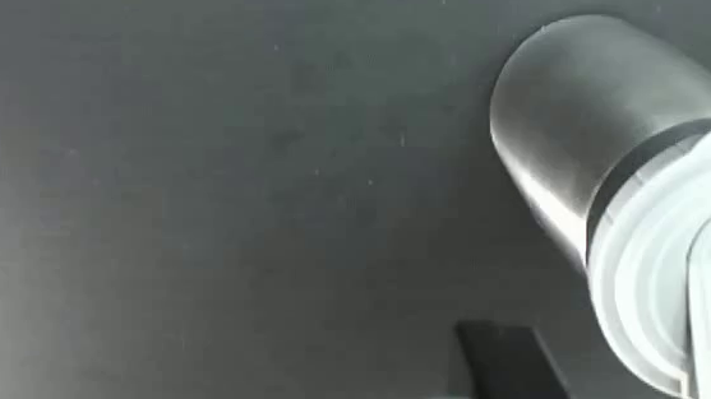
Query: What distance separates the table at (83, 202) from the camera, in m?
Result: ~0.526m.
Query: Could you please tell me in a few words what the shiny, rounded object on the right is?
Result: A metal flask or tumbler
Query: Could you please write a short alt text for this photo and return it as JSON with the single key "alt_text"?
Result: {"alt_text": "A silver metal cylinder with a white lid at the right edge of a plain dark grey surface"}
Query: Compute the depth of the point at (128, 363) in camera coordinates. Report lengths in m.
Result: ~0.557m.
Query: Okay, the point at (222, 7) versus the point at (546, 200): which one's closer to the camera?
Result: The point at (546, 200).
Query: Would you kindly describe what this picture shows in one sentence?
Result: A silver, cylindrical container with a white lid is partly in view on the right over a dark grey surface, with a blurry black object at the bottom edge.
